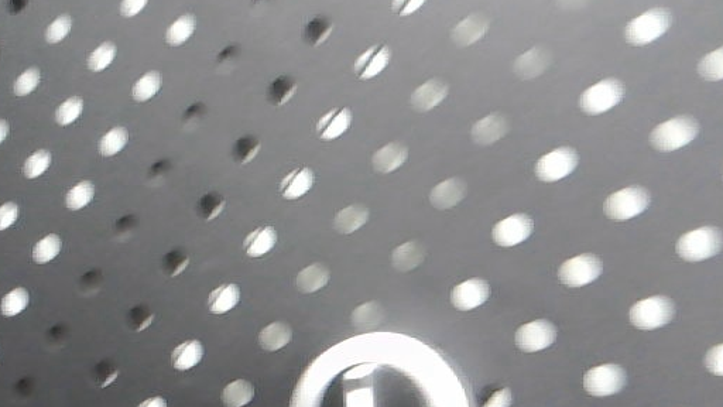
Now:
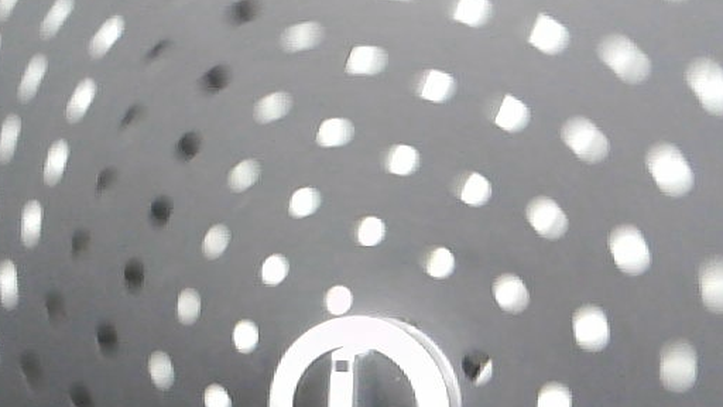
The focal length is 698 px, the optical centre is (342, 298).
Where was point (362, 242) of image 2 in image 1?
[388, 269]
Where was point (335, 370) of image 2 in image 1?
[349, 385]
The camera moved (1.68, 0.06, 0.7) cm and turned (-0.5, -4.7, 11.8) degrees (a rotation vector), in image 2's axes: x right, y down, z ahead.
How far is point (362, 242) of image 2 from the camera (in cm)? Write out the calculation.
Same point in image 1: (388, 269)
Lens distortion: small
Without the rotation = (388, 269) rotated by (0.5, 4.7, -11.8) degrees = (438, 248)
Shift in x = 438 − 362 = 76 px
Pixels from centre = 438 − 342 = 96 px
Depth = (focal length × move right − pixels from centre × move ahead) ÷ shift = (698 × 1.68 − 96 × 0.7) ÷ 76 = (1172.64 − 67.2) ÷ 76 = 1105.44 ÷ 76 = 14.5 cm
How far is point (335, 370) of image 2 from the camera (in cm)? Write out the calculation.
Same point in image 1: (349, 385)
Lens distortion: small
Without the rotation = (349, 385) rotated by (0.5, 4.7, -11.8) degrees = (423, 370)
Shift in x = 423 − 335 = 88 px
Pixels from centre = 423 − 342 = 81 px
Depth = (focal length × move right − pixels from centre × move ahead) ÷ shift = (698 × 1.68 − 81 × 0.7) ÷ 88 = (1172.64 − 56.7) ÷ 88 = 1115.94 ÷ 88 = 12.7 cm
